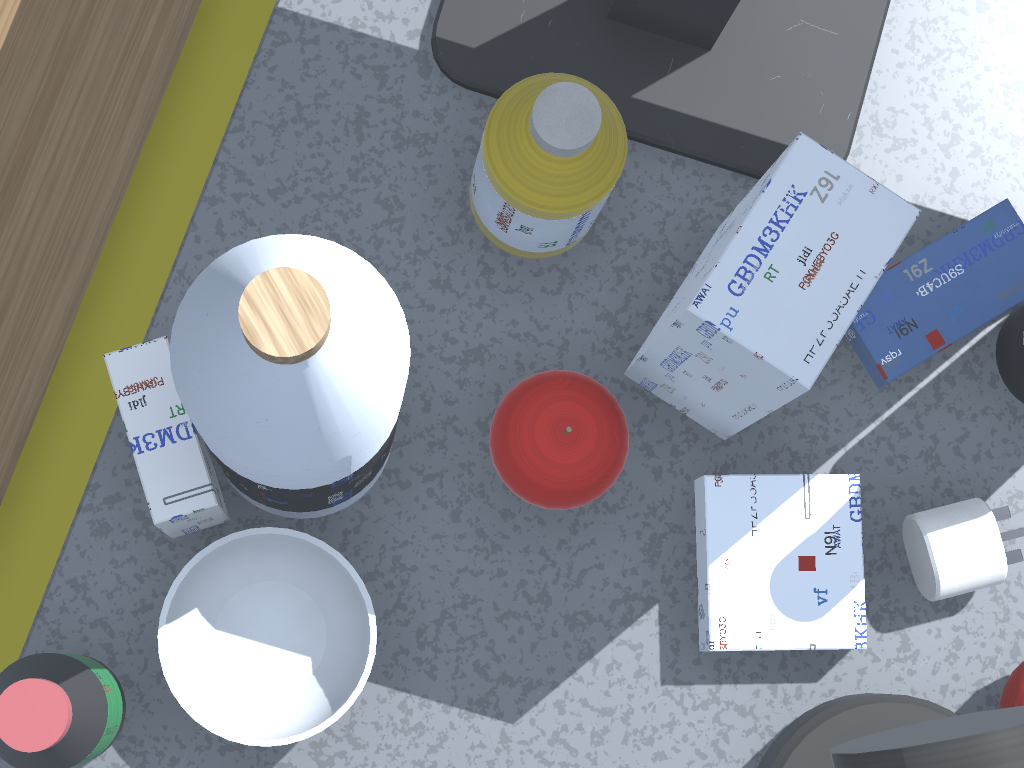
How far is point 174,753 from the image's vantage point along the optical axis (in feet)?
2.962

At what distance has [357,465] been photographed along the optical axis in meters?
0.758

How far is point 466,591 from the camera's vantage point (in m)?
0.926

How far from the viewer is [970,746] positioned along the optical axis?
735mm

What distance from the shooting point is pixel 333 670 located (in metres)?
0.905

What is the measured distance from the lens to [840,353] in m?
0.960

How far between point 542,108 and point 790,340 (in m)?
0.148

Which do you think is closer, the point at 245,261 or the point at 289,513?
the point at 245,261

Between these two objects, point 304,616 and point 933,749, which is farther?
point 304,616

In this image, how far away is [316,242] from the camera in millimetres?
701

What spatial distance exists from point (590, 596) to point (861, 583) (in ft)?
0.428

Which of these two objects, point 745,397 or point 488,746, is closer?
point 745,397

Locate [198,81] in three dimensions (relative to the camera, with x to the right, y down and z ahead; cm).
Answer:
(-31.2, -30.1, 189.9)

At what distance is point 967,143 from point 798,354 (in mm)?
263

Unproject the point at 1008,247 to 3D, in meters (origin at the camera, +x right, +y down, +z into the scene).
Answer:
(0.248, -0.068, 0.954)

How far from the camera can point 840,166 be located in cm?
78.9

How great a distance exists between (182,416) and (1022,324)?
408mm
